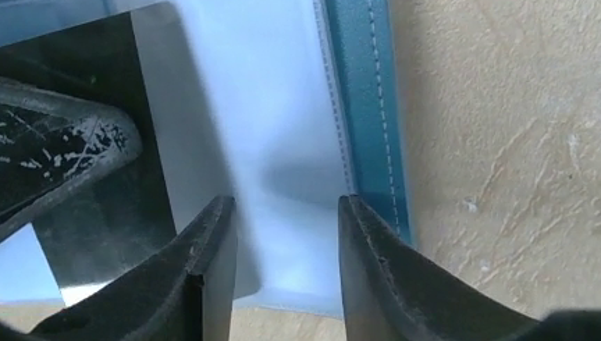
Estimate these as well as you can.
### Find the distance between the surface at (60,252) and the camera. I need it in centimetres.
18.6 cm.

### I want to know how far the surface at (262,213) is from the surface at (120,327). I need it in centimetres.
Just about 10.1 cm.

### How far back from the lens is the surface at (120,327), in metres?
Roughly 0.072 m from the viewpoint.

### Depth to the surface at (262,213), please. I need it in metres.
It's roughly 0.172 m from the lens.

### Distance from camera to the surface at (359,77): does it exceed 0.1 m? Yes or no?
yes

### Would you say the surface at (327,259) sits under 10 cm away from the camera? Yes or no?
no

